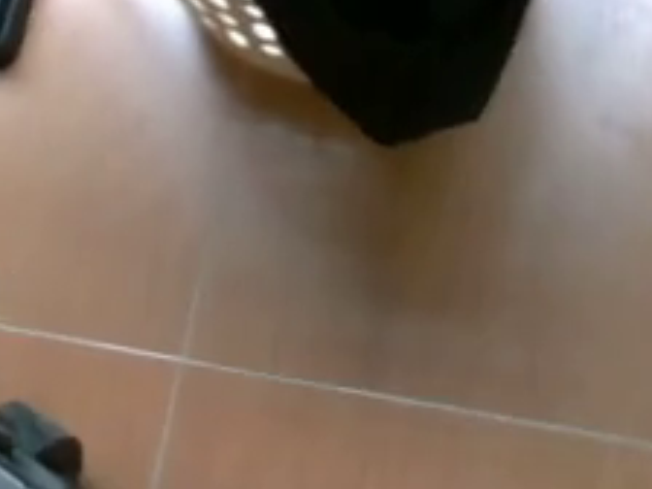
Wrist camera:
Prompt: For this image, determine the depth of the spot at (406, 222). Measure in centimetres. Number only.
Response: 70.6

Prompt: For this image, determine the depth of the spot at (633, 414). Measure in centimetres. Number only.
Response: 65.6

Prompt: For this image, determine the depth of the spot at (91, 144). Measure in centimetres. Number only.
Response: 74.7

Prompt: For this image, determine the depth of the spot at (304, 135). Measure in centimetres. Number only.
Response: 73.0

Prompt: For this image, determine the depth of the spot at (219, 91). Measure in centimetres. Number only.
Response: 74.6

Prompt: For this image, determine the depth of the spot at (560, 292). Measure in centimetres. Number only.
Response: 68.1

